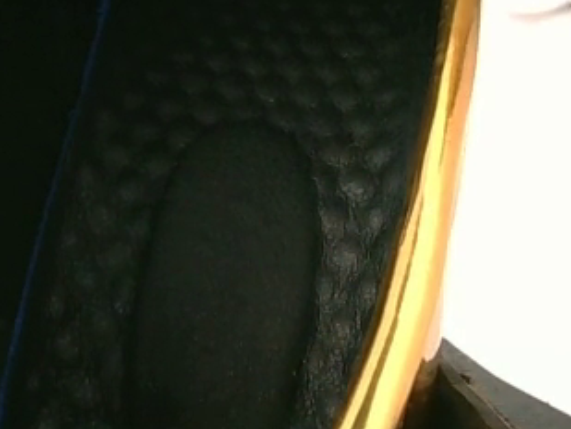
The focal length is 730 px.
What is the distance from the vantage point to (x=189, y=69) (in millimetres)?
147

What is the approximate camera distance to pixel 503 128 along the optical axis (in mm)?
416

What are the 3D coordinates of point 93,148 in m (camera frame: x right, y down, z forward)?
(-0.037, -0.013, 0.137)

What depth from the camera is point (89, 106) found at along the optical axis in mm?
139

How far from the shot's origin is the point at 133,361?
4.93 inches

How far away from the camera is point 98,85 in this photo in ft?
0.464

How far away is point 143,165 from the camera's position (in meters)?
0.140

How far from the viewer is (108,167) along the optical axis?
0.137 m

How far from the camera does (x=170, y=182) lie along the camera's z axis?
0.140 m

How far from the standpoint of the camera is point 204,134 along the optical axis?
14.3cm
